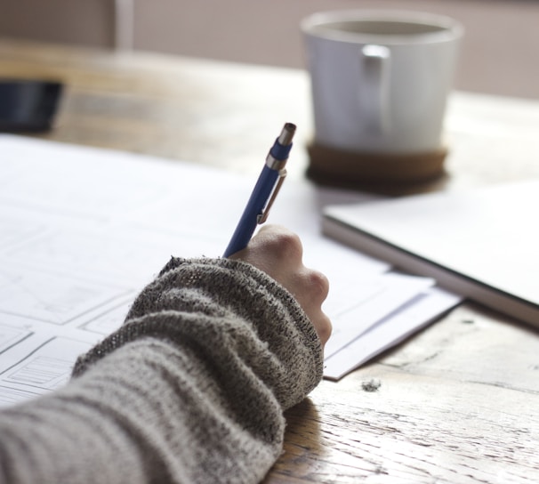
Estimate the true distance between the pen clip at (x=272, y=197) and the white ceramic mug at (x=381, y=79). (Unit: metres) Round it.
They're about 0.22 m apart.
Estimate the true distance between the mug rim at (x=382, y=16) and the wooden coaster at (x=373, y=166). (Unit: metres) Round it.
They're about 0.12 m apart.
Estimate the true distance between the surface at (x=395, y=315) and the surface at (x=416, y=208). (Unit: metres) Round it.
They're about 0.13 m apart.
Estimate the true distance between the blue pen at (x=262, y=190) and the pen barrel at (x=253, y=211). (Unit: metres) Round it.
They're about 0.01 m apart.
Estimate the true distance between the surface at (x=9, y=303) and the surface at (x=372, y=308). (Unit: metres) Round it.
They're about 0.16 m apart.
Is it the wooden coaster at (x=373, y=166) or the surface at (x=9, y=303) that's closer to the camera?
That would be the surface at (x=9, y=303).
